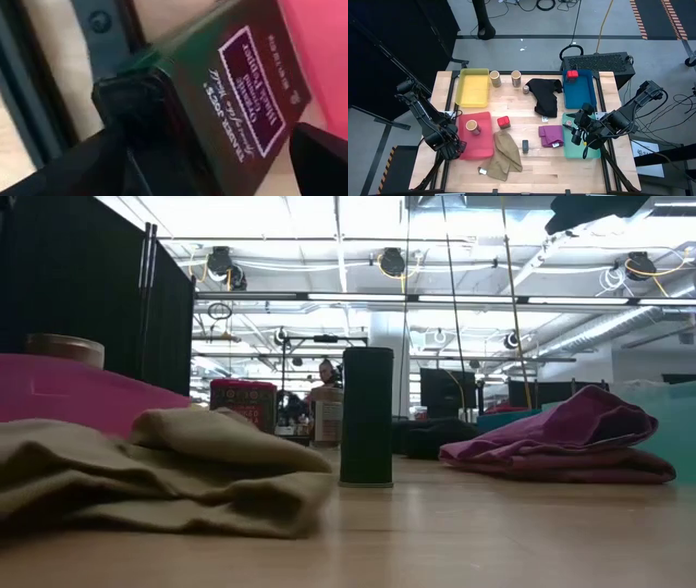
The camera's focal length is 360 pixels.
Going straight from the surface at (191,170) to the dark green spice tin at (230,122) covers 21 millimetres.
In camera coordinates, the dark green spice tin at (230,122) has a depth of 112 millimetres.
The picture puts the surface at (232,25) at a depth of 122 millimetres.
The camera sees the surface at (0,50) at a depth of 175 millimetres.
Of the surface at (166,164) and the surface at (69,93), the one in front from the camera's view is the surface at (166,164).
The depth of the surface at (26,165) is 226 millimetres.
The camera is separated from the surface at (295,133) by 101 millimetres.
In the real scene, the surface at (166,164) and the surface at (0,50) are separated by 118 millimetres, point to point.
